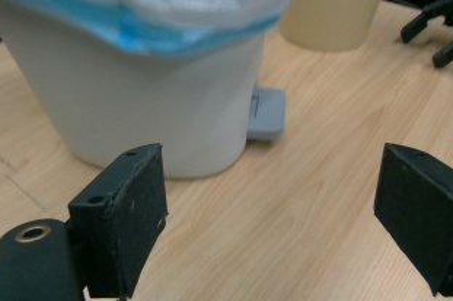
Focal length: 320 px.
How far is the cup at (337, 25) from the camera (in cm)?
44.9
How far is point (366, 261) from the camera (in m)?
0.238
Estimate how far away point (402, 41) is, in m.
0.483
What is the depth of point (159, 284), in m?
0.221
